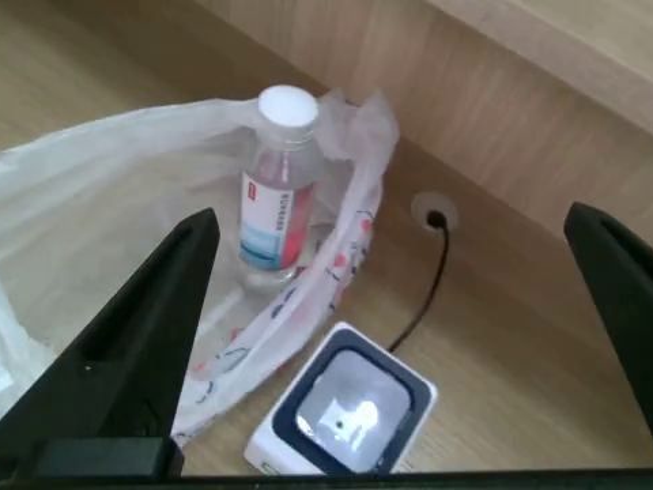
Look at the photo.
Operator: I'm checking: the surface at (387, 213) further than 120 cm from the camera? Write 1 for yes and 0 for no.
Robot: 0
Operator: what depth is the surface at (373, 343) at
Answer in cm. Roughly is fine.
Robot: 40 cm
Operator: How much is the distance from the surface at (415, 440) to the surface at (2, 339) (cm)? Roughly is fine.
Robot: 31 cm
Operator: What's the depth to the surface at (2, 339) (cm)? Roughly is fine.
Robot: 29 cm
